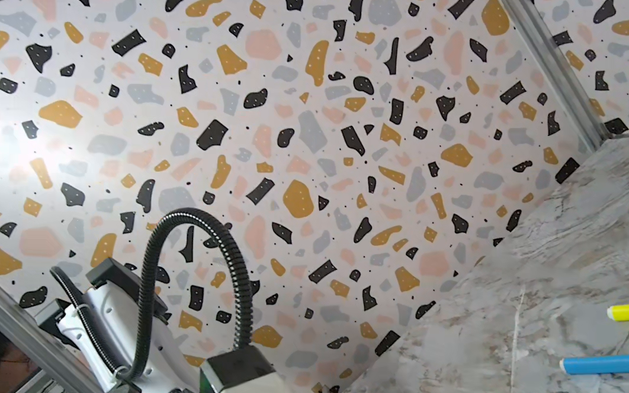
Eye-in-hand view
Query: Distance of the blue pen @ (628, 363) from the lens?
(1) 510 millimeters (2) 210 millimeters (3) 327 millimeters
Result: (3) 327 millimeters
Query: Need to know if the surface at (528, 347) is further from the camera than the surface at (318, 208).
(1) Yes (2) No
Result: (2) No
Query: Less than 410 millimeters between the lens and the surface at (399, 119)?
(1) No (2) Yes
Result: (1) No
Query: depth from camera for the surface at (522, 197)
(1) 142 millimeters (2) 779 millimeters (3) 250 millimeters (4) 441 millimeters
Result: (2) 779 millimeters
